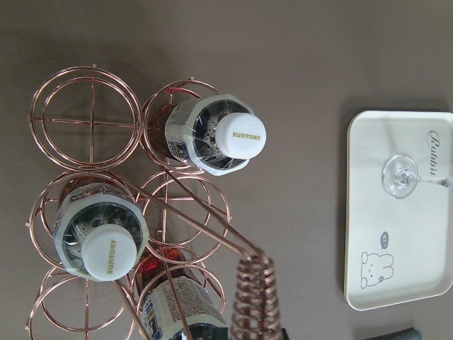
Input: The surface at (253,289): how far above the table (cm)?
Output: 30.0 cm
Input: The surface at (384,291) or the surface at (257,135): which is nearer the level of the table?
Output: the surface at (384,291)
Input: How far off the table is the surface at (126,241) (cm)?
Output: 22.0 cm
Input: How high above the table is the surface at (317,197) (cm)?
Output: 0.0 cm
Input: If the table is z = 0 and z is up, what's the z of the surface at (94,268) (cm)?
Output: 22.1 cm
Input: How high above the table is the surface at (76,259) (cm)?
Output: 19.9 cm
